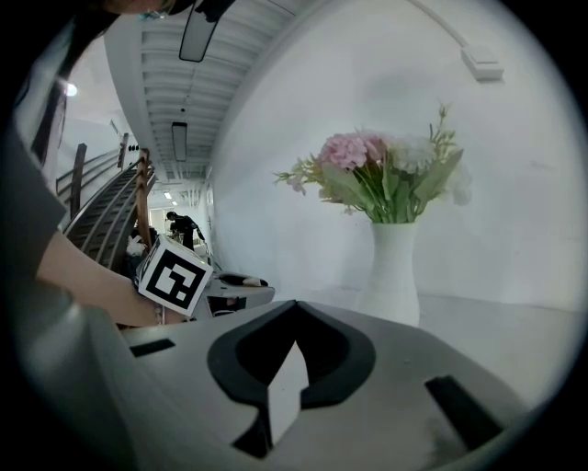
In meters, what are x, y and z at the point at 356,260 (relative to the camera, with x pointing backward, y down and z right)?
(-0.439, 0.096, 0.205)

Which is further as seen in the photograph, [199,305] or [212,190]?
[212,190]

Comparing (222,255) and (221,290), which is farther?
(222,255)

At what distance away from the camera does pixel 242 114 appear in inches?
40.78

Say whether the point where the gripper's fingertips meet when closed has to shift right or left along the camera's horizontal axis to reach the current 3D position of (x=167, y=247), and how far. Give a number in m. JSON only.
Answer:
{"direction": "left", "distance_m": 0.125}

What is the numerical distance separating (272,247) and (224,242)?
4.777 ft

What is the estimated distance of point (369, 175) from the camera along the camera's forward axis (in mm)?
121

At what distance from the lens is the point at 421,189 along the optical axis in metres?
0.110

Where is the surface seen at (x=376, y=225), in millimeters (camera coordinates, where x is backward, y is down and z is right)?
(-144, -7, 91)

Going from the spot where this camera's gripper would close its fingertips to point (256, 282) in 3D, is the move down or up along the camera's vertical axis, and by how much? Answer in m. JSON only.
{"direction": "down", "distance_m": 0.036}

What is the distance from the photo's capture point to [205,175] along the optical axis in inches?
127.03

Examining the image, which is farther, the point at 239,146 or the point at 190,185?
the point at 190,185

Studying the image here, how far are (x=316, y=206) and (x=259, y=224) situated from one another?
0.534m

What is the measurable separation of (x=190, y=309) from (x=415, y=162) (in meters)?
0.270

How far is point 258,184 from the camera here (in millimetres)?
894

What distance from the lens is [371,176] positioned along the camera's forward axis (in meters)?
0.121

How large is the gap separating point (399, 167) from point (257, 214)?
3.054ft

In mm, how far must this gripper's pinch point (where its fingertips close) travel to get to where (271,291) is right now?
122

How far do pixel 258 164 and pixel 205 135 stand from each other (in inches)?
85.34

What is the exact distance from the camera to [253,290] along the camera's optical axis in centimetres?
19.7

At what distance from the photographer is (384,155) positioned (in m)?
0.109

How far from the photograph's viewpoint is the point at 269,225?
85.2 centimetres

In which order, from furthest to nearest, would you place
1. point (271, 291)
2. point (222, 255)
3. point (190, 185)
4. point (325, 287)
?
point (190, 185)
point (222, 255)
point (325, 287)
point (271, 291)

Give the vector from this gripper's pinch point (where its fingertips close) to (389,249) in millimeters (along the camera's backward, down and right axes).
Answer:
(-33, -33, 113)

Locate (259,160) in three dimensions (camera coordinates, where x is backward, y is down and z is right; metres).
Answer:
(-0.850, -0.479, -0.242)

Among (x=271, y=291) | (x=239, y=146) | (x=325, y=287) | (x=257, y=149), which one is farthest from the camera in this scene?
(x=239, y=146)

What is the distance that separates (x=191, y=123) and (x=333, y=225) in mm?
2643
